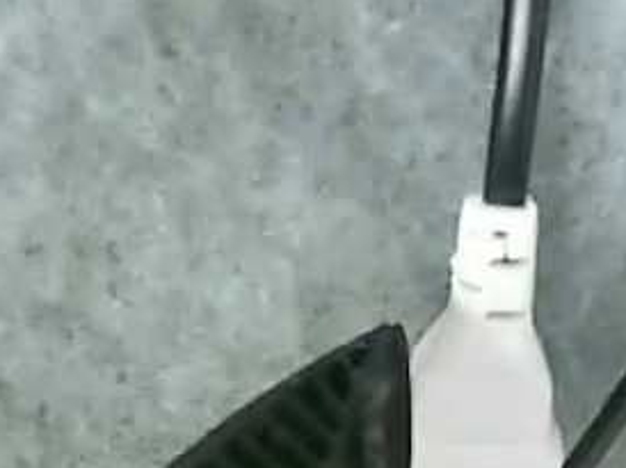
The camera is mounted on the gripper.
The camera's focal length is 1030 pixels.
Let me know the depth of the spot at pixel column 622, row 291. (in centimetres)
14.5 centimeters
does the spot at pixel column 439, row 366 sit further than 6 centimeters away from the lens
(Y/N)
Y
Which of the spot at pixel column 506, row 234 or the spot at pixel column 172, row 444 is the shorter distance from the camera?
the spot at pixel column 506, row 234
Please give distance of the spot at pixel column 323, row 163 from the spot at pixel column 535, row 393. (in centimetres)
4.2 centimeters
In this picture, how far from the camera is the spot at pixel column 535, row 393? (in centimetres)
13.5 centimeters
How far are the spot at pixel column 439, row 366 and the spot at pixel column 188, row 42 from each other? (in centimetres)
5.2 centimeters
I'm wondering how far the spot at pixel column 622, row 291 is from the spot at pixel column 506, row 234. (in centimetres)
2.7 centimeters
